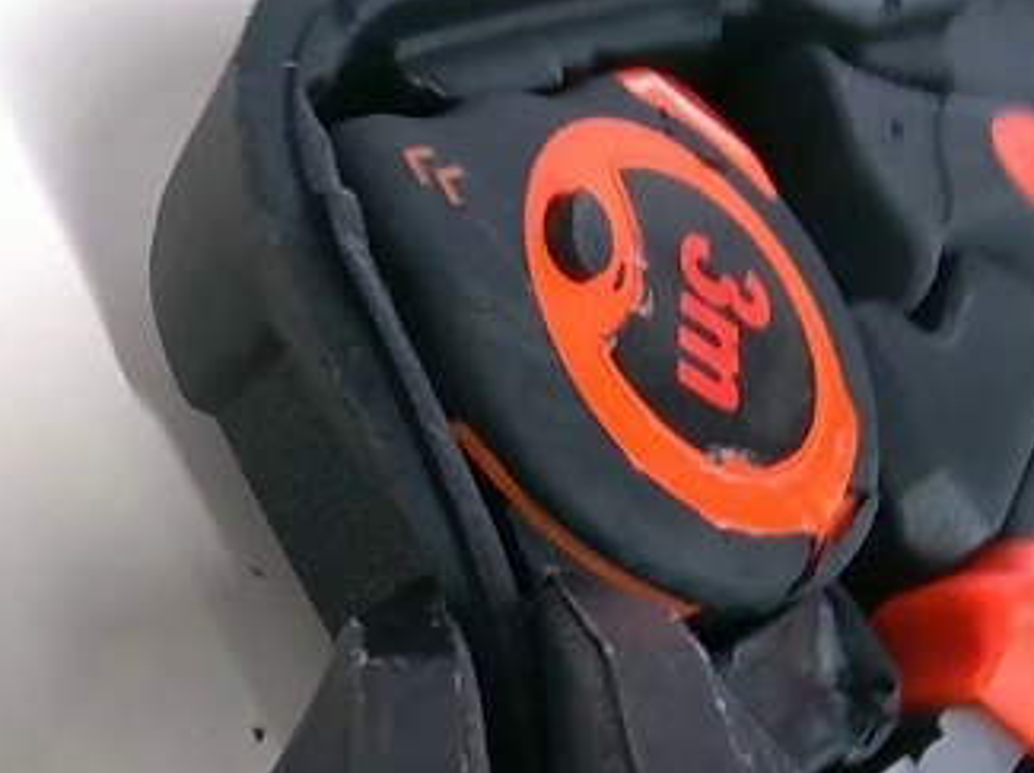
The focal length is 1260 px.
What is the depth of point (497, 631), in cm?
9.4
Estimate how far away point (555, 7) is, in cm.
12.2
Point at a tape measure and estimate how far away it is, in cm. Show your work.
Pixel: (666, 326)
Opposite edges: (521, 96), (764, 614)
Apparent span = √((764 − 521)² + (614 − 96)²) = 572 px
True span ≈ 5.2 cm
Distance = focal length × true span / apparent span = 1260 × 5.2 / 572 = 11.5 cm
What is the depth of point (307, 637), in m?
0.117
